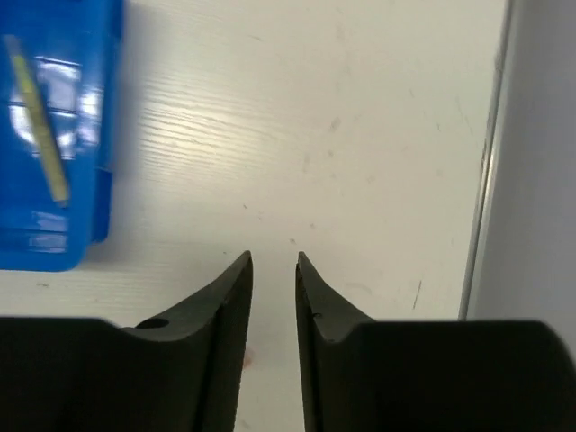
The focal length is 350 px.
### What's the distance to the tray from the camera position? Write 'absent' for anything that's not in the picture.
7.5 in

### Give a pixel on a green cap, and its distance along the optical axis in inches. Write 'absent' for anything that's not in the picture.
absent

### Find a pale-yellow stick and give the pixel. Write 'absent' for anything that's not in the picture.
x=40, y=117

